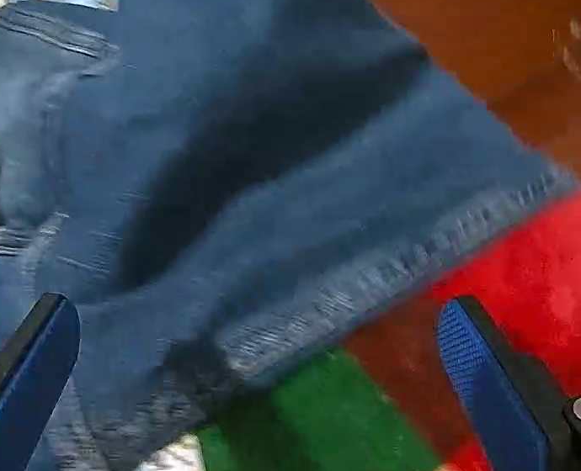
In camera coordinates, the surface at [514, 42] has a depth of 31.9 in.
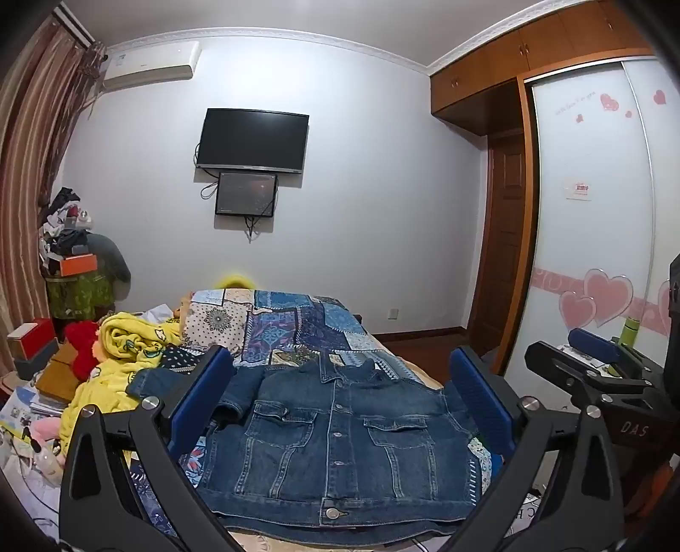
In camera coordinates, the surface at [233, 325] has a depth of 34.3 in.
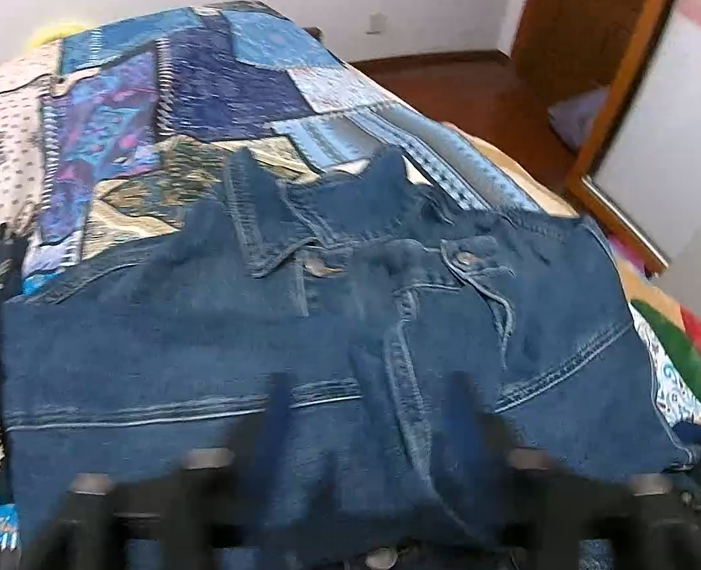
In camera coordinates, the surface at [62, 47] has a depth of 18.2 in.
